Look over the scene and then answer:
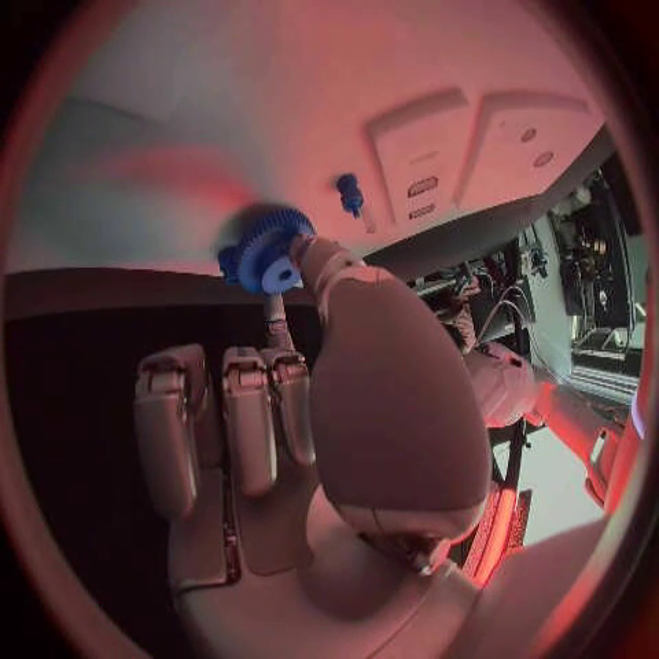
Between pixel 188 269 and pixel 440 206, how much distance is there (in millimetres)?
233

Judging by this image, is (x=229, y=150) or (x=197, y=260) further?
(x=197, y=260)

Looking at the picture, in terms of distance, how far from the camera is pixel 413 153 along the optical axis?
76 millimetres

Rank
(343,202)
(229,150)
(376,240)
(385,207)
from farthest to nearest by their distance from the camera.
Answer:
1. (376,240)
2. (385,207)
3. (343,202)
4. (229,150)

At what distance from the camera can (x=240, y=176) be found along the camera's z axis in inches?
2.93

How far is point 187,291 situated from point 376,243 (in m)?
0.23

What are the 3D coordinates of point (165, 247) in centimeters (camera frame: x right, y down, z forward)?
(-10.9, -4.5, 9.4)

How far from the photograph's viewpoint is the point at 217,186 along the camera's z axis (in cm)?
7.3

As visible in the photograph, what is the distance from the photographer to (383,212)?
143mm

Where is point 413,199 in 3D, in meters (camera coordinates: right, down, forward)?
(0.069, -0.081, 0.121)

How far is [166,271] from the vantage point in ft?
0.39

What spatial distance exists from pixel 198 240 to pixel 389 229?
17.8 centimetres

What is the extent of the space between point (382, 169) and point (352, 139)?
2.6 centimetres

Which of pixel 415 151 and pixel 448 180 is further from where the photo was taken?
pixel 448 180

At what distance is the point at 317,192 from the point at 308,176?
0.053 ft

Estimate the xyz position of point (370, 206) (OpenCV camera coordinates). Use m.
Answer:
(0.036, -0.079, 0.132)

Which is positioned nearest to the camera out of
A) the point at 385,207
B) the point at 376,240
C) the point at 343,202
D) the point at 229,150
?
the point at 229,150

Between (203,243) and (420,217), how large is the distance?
18.6cm

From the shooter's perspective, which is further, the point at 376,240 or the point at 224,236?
the point at 376,240

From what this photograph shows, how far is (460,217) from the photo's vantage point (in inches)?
6.91

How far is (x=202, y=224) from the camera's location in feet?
0.30

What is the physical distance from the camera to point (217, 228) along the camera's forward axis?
10.3cm

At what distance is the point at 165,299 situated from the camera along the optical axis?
172 millimetres
